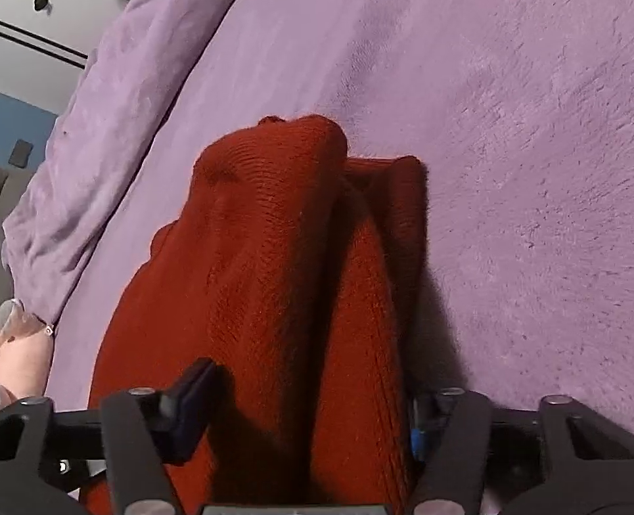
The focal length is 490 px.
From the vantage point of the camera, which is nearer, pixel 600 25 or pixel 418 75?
pixel 600 25

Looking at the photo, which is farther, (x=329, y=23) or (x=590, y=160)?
(x=329, y=23)

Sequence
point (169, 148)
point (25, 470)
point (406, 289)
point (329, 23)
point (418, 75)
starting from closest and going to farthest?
1. point (25, 470)
2. point (406, 289)
3. point (418, 75)
4. point (329, 23)
5. point (169, 148)

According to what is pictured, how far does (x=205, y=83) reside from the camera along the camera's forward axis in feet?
1.650

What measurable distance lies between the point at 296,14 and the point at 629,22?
27.7 cm

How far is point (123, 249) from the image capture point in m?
0.618

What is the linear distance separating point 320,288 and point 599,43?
0.108m

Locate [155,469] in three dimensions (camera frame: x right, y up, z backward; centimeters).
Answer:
(-2.4, -3.2, -6.7)

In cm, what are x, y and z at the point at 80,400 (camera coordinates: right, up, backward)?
(-32.8, -20.1, -60.9)

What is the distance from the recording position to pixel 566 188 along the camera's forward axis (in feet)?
0.386

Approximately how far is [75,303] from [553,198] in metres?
0.952

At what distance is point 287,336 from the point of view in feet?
0.392

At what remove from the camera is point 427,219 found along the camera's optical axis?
0.527 feet

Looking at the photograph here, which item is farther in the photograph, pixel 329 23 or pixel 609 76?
pixel 329 23

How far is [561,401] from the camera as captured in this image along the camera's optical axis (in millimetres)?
89

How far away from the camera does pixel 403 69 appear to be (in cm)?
19.4

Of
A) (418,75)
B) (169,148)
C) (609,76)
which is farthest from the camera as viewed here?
(169,148)

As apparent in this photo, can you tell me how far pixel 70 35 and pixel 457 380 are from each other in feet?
8.218

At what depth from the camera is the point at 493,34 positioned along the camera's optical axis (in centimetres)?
15.4

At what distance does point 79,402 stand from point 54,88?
2257mm

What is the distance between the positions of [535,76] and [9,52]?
2695mm

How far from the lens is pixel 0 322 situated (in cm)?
99.8

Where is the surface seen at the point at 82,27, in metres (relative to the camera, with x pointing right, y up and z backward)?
(-1.114, 1.106, -1.978)
